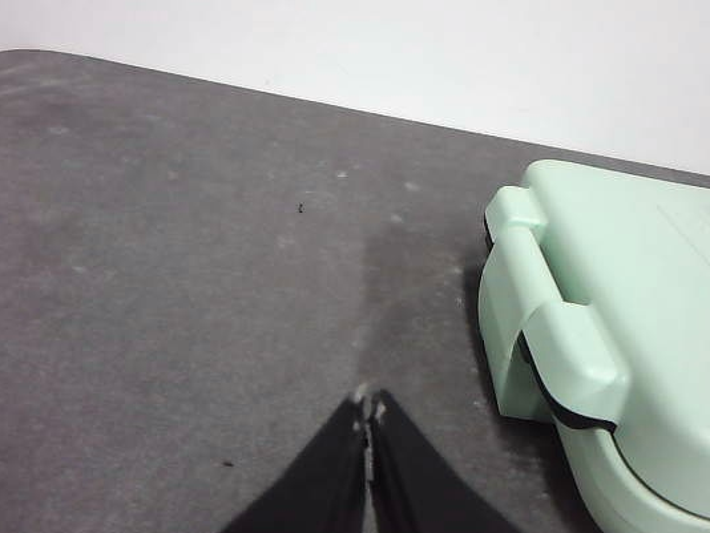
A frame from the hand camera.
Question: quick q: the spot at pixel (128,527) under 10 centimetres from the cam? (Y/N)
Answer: N

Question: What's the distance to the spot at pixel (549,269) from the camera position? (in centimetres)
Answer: 30.7 centimetres

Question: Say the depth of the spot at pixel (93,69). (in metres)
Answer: 0.658 metres

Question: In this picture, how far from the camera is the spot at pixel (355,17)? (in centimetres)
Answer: 65.7 centimetres

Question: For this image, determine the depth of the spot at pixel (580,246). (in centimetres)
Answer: 29.5 centimetres

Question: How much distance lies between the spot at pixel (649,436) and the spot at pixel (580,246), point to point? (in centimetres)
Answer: 11.2 centimetres

